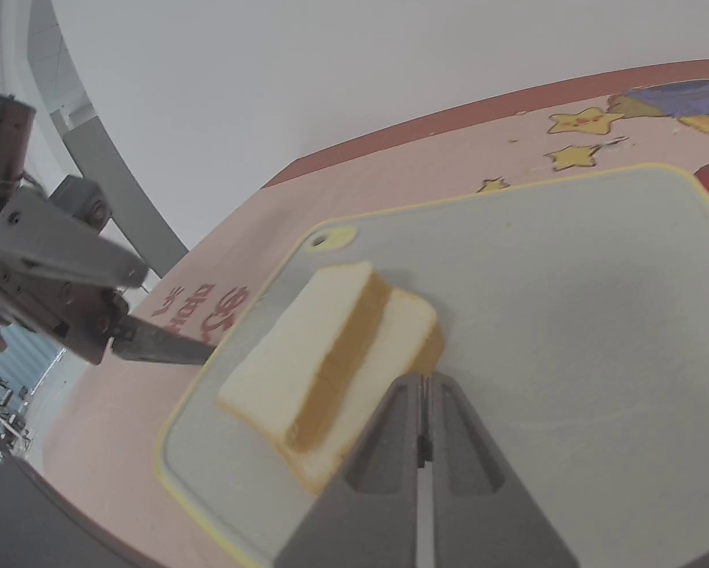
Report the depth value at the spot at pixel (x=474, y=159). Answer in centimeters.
20.1 cm
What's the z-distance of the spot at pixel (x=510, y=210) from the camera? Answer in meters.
0.135 m
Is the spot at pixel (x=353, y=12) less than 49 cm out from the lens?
yes
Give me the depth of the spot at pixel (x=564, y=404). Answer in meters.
0.068 m
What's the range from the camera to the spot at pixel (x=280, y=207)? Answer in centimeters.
34.8 cm
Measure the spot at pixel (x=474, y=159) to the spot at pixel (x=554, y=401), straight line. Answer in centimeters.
18.9 cm
